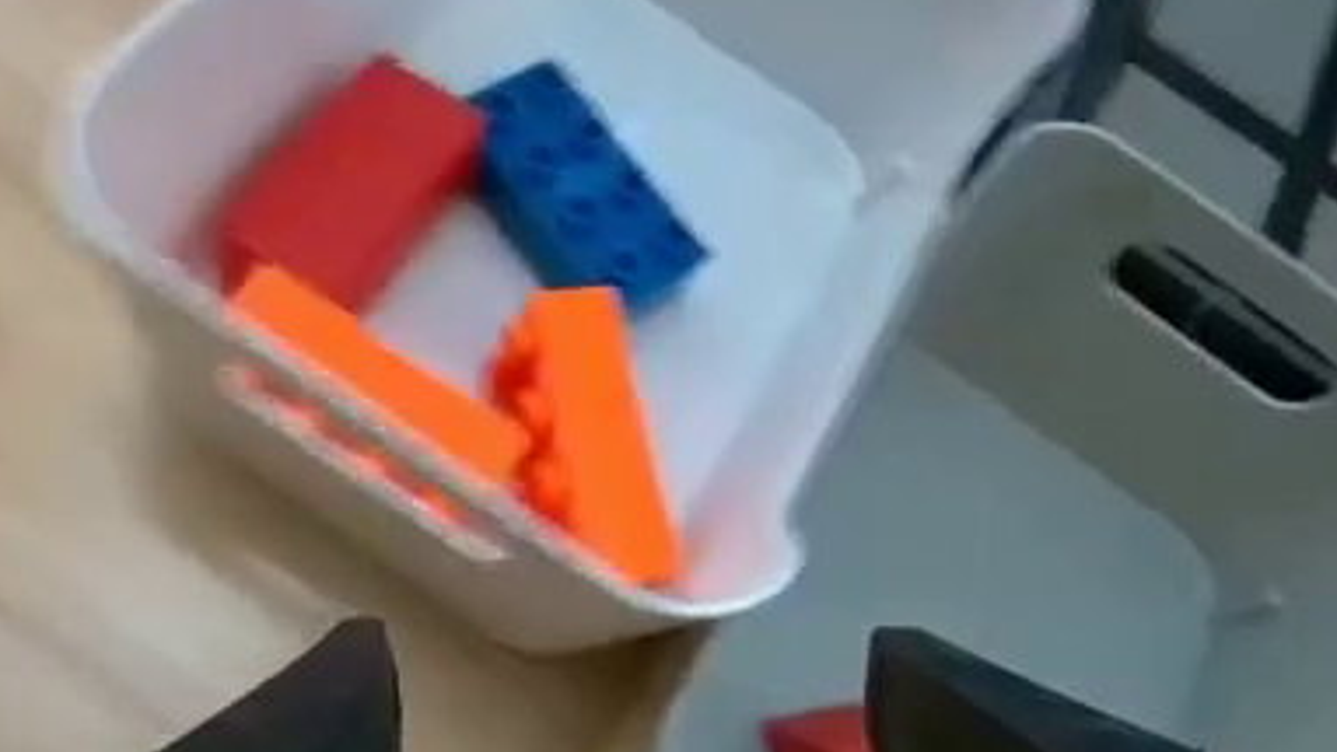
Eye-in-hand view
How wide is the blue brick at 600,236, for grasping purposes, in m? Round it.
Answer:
0.04 m.
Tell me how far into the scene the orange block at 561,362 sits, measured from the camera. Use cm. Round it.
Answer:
24 cm.
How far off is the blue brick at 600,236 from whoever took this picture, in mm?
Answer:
271 mm.
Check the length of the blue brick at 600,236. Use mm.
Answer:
68 mm.
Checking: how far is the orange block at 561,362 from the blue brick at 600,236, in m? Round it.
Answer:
0.04 m.
